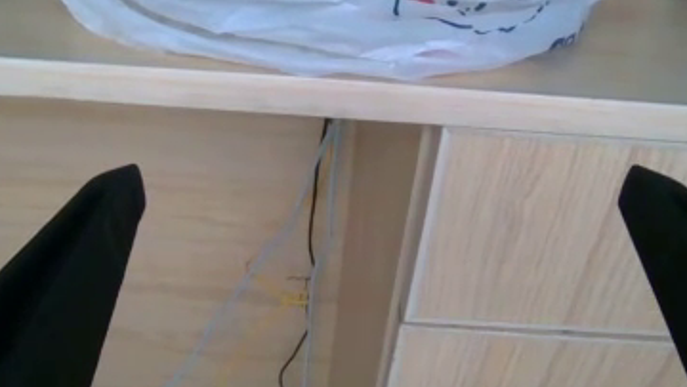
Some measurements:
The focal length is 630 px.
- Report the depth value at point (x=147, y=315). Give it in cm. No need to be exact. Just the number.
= 101
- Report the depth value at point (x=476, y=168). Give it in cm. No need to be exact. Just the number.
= 30
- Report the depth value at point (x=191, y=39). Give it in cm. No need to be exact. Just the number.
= 27
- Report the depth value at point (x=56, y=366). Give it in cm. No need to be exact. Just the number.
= 9
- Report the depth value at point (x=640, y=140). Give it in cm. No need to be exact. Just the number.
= 29
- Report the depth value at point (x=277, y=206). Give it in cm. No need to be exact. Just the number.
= 87
